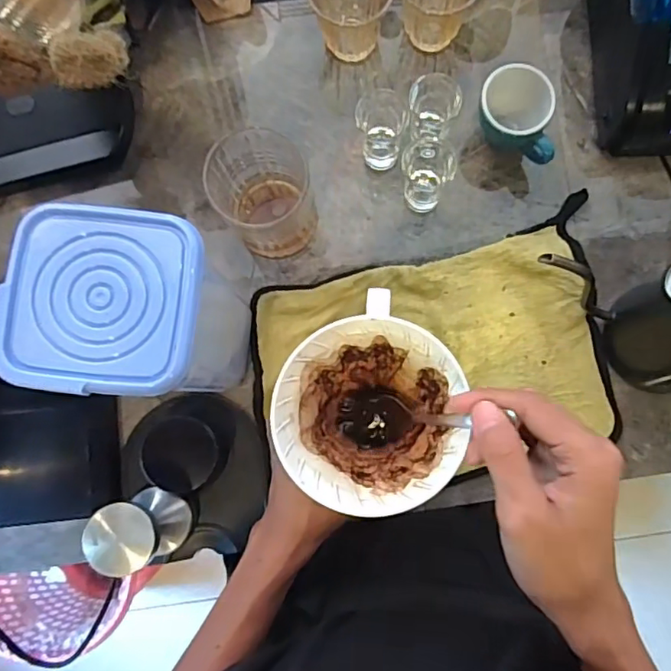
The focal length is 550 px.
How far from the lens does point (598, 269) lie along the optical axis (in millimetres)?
505

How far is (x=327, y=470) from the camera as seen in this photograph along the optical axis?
332 mm

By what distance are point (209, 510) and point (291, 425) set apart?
0.208m

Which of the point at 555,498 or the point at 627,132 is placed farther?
the point at 627,132

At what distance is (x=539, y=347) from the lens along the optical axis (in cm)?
49.3

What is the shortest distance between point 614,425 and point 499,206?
23.0cm

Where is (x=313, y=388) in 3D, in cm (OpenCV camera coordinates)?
(-1.3, 3.3, 34.6)

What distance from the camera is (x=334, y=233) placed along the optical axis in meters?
0.523

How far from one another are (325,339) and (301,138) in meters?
0.286

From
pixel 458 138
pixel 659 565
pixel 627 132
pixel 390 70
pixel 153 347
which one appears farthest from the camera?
pixel 659 565

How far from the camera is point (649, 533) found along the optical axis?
55.73 inches

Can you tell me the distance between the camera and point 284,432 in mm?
323

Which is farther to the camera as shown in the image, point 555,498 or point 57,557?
point 57,557

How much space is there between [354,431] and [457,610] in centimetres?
13.2

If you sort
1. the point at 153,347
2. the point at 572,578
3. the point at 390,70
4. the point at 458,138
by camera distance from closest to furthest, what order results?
the point at 572,578, the point at 153,347, the point at 458,138, the point at 390,70

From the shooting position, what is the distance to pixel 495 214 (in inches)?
20.32

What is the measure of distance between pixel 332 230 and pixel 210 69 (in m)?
0.200

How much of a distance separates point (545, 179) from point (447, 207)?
0.099 metres

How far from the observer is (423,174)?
509 millimetres

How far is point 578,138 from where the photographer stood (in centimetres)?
52.1

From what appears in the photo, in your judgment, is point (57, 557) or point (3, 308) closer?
point (3, 308)

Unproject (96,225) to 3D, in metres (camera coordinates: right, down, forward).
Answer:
(-0.134, -0.062, 0.333)

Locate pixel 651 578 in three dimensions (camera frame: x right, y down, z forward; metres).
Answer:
(0.886, 0.683, 1.440)
